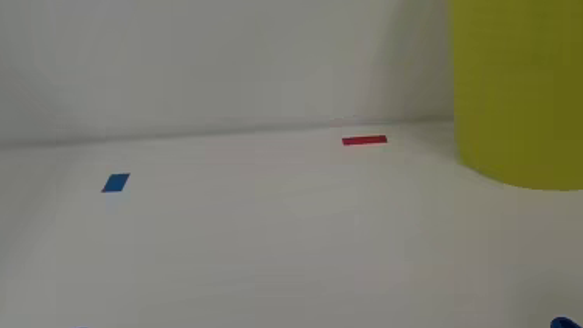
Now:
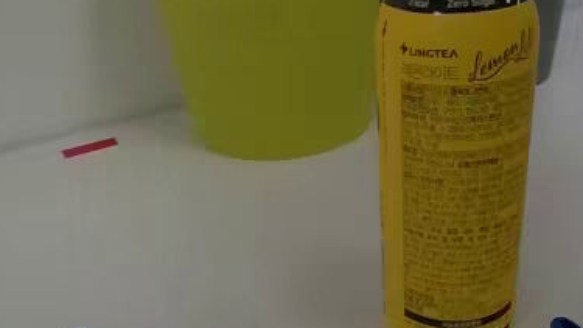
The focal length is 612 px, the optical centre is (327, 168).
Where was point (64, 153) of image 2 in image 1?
[343, 140]
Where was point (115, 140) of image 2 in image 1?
[385, 138]
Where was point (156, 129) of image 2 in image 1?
[421, 135]
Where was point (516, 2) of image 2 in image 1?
out of view
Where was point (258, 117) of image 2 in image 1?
[517, 146]
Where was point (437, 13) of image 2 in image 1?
out of view
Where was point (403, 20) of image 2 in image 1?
out of view
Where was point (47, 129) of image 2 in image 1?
[333, 118]
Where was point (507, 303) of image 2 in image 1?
out of view
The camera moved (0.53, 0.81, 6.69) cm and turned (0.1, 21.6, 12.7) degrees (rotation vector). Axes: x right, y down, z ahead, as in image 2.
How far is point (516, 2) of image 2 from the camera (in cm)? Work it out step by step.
In image 1: out of view, so can't triangulate
Depth ≈ 21.7 cm
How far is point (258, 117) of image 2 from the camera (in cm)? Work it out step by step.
In image 1: (517, 146)
Lens distortion: small
With the camera's turn undone = (517, 146) rotated by (-0.1, -21.6, -12.7) degrees = (273, 133)
Parallax in y = 133 - 117 = 16 px
Pixels from centre = 133 - 168 = -35 px
Depth = (focal length * move down - pixels from centre * move ahead) / parallax = (612 * 0.81 - (-35) * 6.69) / 16 = (495.72 - (-234.15)) / 16 = 729.87 / 16 = 45.6 cm
